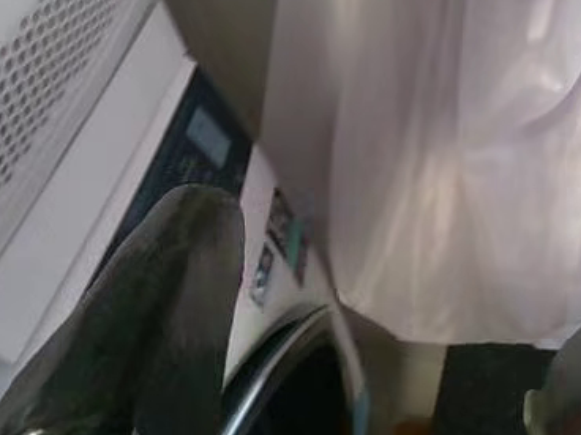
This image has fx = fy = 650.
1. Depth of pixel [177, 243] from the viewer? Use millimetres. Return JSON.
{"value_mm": 79}
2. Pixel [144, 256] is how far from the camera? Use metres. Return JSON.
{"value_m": 0.077}
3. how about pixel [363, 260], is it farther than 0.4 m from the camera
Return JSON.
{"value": true}
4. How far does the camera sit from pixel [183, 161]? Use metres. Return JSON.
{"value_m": 0.420}
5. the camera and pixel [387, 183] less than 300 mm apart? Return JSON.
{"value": false}
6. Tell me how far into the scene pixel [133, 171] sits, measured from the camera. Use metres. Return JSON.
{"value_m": 0.378}
